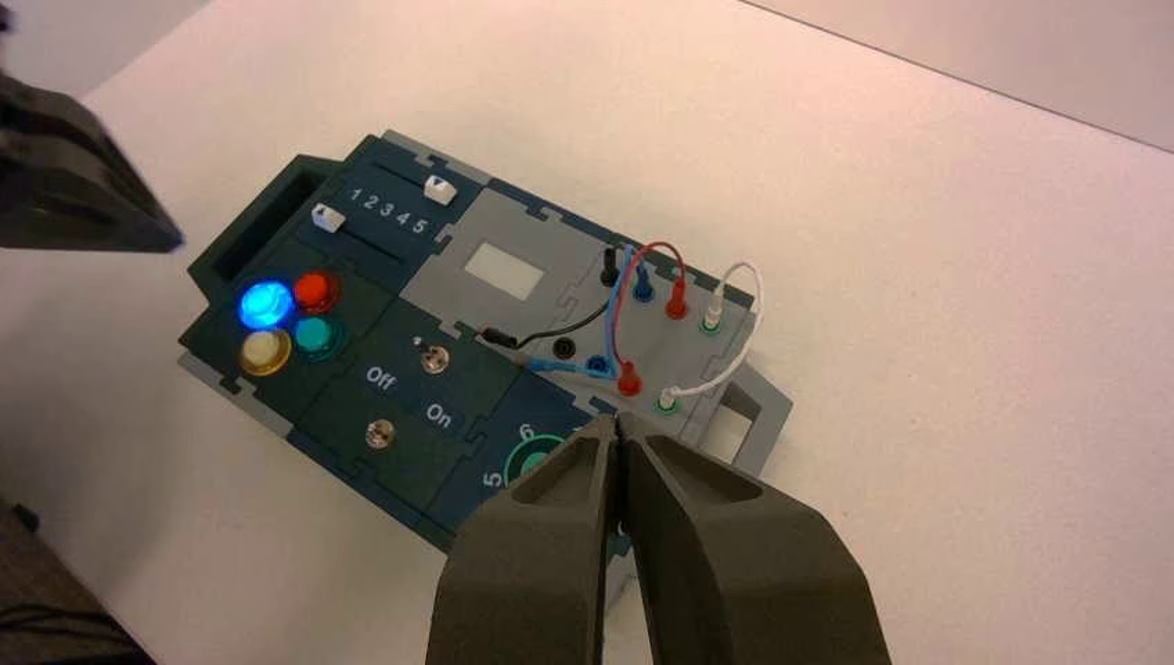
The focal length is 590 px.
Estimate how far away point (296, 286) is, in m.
0.377
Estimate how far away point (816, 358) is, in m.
0.425
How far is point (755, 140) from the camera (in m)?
0.513
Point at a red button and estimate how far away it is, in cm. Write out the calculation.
Location: (316, 287)
Opposite edges: (294, 292), (338, 292)
Size in pixels = 338 − 294 = 44 px
Physical size ≈ 2.7 cm
Distance from the camera = focal length × physical size ÷ size in pixels = 590 × 2.7 ÷ 44 = 36.2 cm
